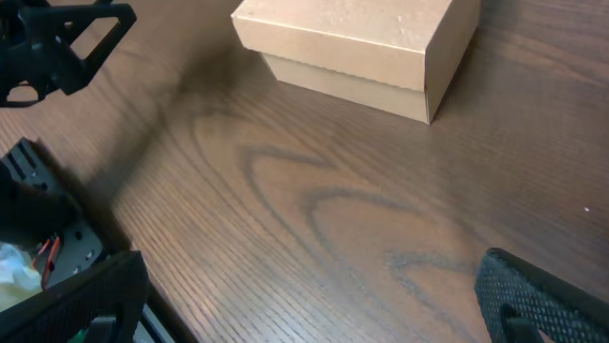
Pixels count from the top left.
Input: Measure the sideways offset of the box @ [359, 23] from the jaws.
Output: Estimate: 1.5 inches to the right.
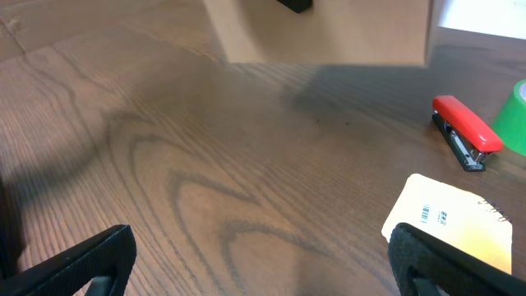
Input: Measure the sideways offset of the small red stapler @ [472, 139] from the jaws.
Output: Estimate: 8.2 inches to the right.
